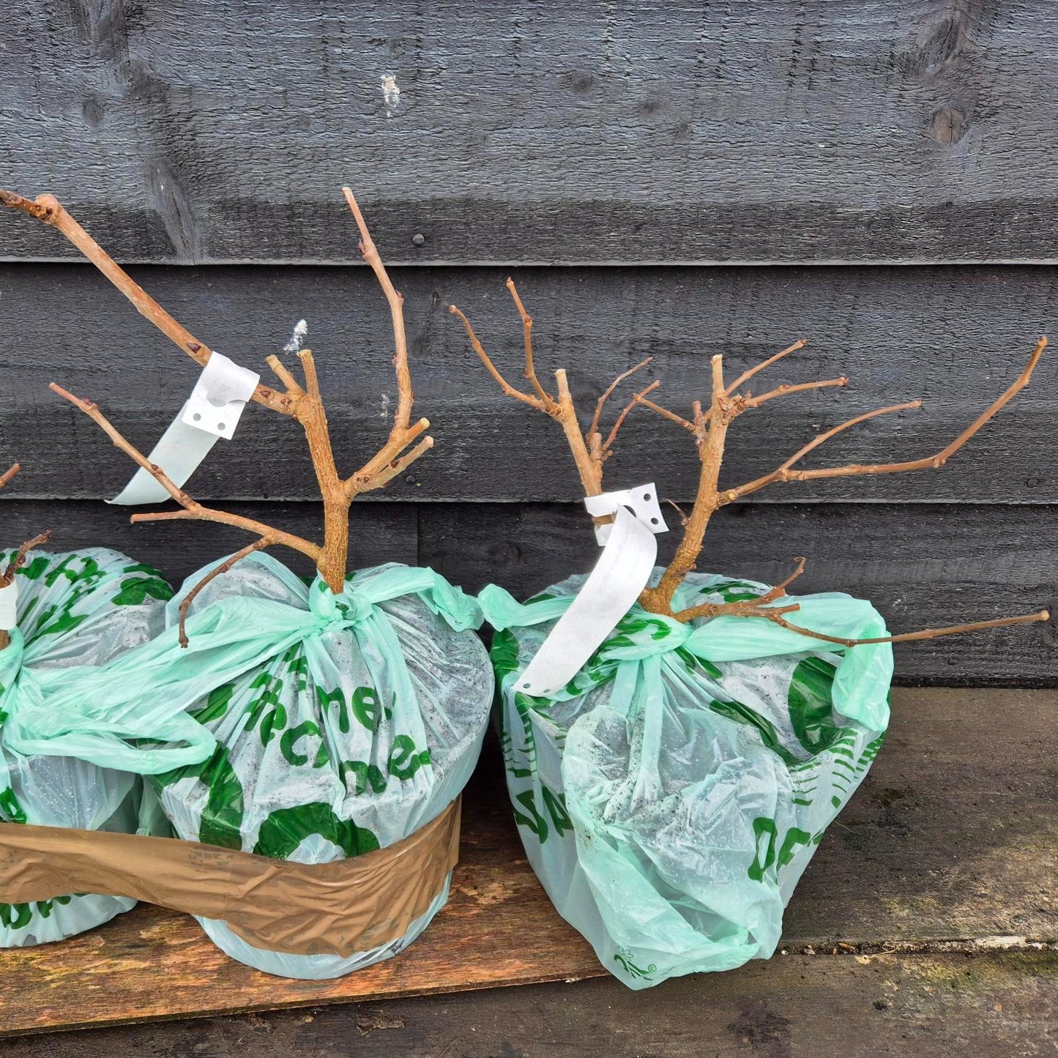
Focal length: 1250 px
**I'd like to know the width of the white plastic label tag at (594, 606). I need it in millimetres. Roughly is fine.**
25

